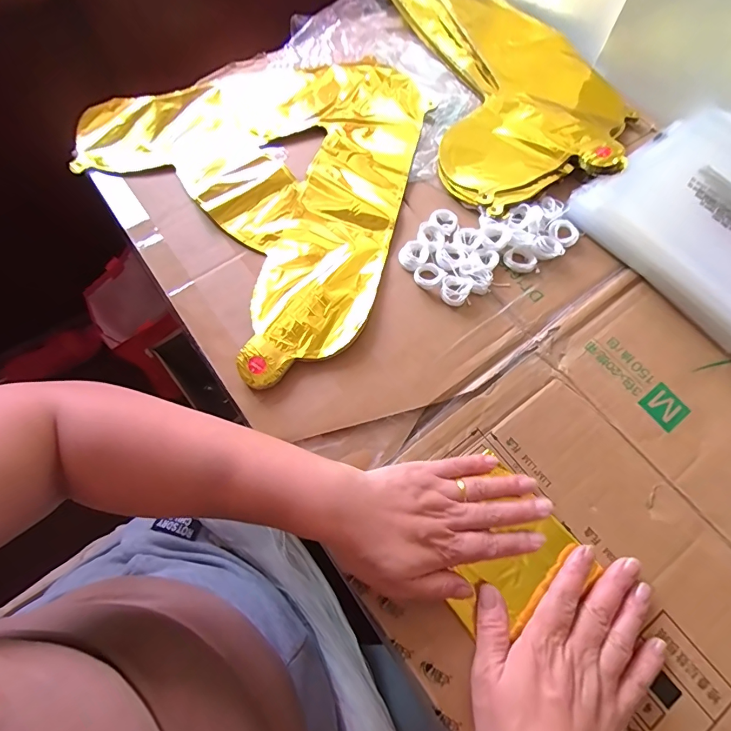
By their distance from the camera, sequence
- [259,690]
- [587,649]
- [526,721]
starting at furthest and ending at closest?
[259,690] → [587,649] → [526,721]

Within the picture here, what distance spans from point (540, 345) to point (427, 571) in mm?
221

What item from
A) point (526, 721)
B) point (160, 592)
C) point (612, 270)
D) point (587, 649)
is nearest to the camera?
point (526, 721)

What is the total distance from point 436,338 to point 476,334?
37 mm

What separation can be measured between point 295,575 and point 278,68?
59.8 centimetres

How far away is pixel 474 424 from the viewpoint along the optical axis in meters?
0.367

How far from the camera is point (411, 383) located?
378 mm

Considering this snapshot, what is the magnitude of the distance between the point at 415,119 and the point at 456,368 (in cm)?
32.7

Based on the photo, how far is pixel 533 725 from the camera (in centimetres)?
25.9

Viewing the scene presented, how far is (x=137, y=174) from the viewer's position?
1.541 feet

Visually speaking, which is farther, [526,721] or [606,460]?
[606,460]

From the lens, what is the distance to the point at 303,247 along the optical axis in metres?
0.427

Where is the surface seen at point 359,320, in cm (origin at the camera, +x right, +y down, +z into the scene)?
(-0.6, -4.0, 38.7)

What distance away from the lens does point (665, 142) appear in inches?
18.53

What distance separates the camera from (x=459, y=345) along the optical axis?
392 millimetres

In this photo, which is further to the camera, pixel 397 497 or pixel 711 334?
pixel 711 334

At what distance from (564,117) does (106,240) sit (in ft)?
2.460

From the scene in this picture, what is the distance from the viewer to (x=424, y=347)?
390mm

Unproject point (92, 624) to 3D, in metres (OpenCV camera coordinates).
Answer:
(-0.195, 0.184, 0.307)

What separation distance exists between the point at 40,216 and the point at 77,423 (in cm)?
50.6

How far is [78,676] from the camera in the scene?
213mm

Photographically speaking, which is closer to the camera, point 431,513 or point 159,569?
point 431,513

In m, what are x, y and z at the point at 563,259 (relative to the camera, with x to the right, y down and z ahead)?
(0.199, -0.106, 0.433)
